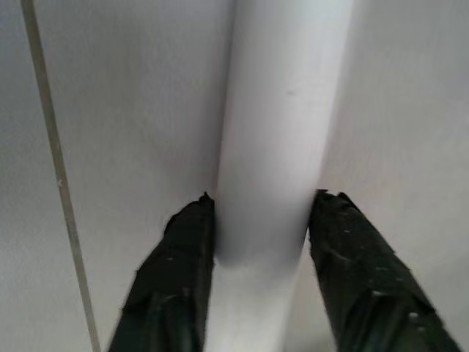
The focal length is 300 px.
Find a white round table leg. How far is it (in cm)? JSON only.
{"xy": [281, 95], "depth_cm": 7.4}
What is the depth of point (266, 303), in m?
0.097
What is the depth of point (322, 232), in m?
0.079
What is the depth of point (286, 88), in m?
0.074
